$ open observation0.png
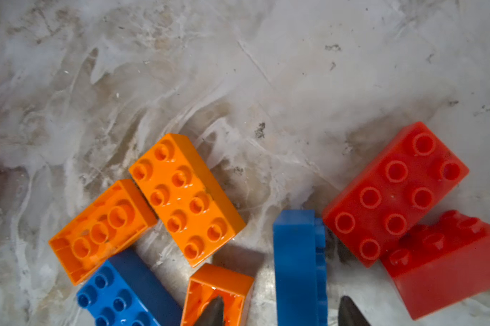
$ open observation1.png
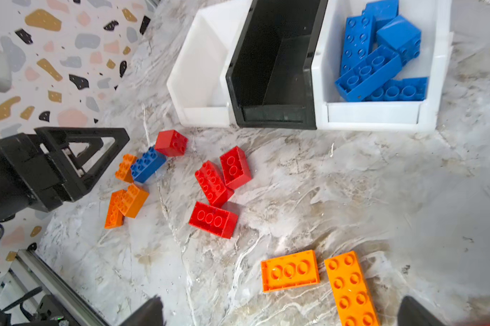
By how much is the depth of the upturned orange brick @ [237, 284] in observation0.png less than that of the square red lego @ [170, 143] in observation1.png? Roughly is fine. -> 27 centimeters.
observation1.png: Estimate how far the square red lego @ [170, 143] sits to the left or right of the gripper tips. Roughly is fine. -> Left by 18 centimeters.
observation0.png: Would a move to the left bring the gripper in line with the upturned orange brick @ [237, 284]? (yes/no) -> Yes.
